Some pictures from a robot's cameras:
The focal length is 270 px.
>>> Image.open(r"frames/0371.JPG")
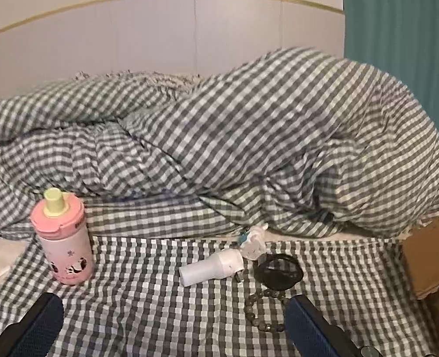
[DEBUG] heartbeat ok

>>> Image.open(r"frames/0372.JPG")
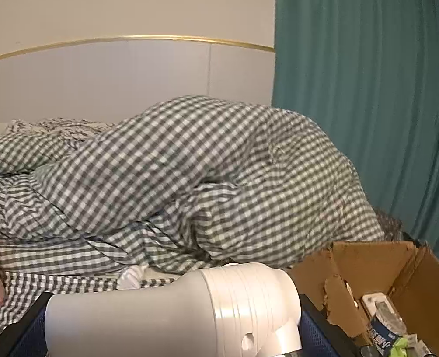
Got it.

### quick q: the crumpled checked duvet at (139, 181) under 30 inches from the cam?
Yes.

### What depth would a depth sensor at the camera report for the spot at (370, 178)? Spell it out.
Seventy inches.

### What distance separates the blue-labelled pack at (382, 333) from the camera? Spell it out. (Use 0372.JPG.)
Eleven inches.

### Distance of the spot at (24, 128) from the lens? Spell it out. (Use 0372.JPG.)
Thirty-one inches.

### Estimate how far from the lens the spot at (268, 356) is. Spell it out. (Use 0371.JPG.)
Eleven inches.

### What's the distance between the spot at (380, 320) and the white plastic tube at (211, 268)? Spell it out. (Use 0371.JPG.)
Twelve inches.

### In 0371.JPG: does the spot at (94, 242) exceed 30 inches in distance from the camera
No.

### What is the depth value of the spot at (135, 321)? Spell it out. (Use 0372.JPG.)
Three inches.

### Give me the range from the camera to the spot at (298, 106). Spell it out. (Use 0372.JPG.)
Fifty-seven inches.

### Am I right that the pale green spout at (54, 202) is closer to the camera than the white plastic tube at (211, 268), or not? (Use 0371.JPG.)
Yes.

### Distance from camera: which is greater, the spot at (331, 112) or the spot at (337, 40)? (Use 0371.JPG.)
The spot at (337, 40).

